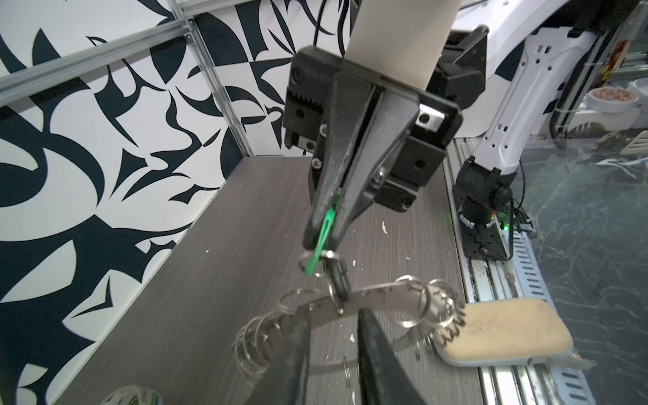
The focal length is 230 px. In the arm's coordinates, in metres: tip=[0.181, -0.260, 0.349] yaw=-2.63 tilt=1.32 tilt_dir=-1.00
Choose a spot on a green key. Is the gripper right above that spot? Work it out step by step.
Green key: at (321, 241)
Where the gripper would land: (330, 324)
Offset right in the picture ≈ 0.005 m, ignoring height (the point only appears left of the landing spot because of the viewpoint)
Offset up in the picture ≈ 0.010 m
Picture right, in the arm's axes = (cos(yaw), sin(yaw)) = (cos(-2.63), sin(-2.63)) = (-0.872, -0.490)
Picture up, in the arm's axes = (-sin(yaw), cos(yaw)) = (0.490, -0.872)
Move = offset right * picture right + offset up * picture up = 0.005 * (-0.872, -0.490) + 0.010 * (0.490, -0.872) = (0.001, -0.011) m
Goal = tip + move = (0.181, -0.260) + (0.001, -0.011) = (0.182, -0.271) m
Distance to move = sqrt(0.001^2 + (-0.011)^2) = 0.011 m
Lined up (within 0.02 m)? 0.011 < 0.02, so yes
